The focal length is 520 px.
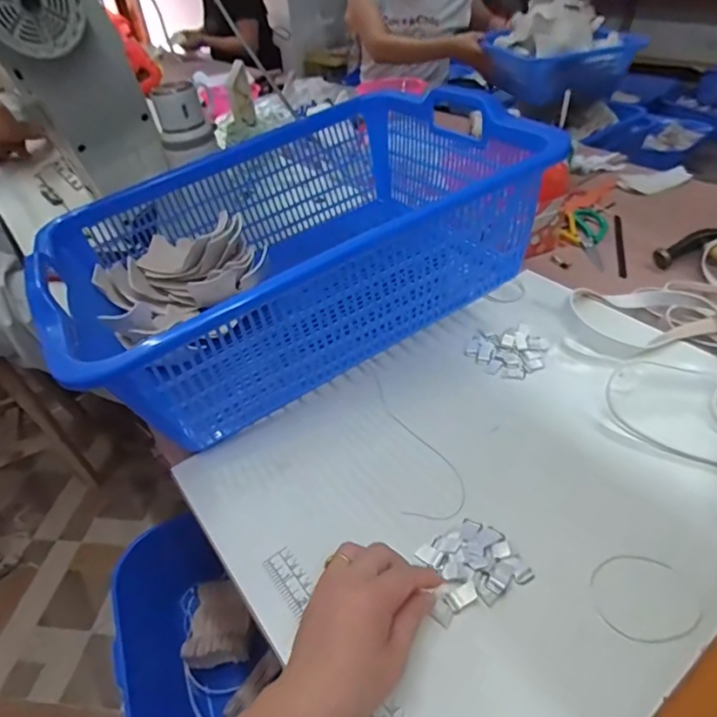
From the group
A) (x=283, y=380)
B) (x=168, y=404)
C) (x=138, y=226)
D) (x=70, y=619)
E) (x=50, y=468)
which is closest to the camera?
(x=168, y=404)

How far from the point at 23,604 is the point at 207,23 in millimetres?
2331

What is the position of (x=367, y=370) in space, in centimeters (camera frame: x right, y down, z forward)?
(1.1, 1.4, 60.5)

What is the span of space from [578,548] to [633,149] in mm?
1461

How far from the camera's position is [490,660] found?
0.372 m

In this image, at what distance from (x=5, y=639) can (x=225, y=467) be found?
3.350 ft

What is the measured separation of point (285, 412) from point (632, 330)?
0.415 meters

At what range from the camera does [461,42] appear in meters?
1.416

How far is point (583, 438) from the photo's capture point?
1.679 feet

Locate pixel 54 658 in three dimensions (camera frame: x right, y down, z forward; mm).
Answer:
(-646, 637, 1112)

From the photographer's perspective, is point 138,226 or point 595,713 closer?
point 595,713

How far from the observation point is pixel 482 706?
354mm

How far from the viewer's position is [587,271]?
0.869m

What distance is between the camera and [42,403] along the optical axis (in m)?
1.556

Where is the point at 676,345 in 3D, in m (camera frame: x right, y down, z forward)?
(0.355, -0.015, 0.584)

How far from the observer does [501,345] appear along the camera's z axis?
0.612 meters

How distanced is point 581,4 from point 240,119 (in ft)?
3.096

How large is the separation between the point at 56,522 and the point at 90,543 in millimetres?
176

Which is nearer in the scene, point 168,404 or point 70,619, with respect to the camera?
point 168,404

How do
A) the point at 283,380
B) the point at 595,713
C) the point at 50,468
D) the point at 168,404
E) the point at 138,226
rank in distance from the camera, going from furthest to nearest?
the point at 50,468
the point at 138,226
the point at 283,380
the point at 168,404
the point at 595,713

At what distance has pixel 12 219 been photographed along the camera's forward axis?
3.662 feet

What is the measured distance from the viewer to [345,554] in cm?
38.0

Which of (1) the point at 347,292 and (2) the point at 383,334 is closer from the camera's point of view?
(1) the point at 347,292
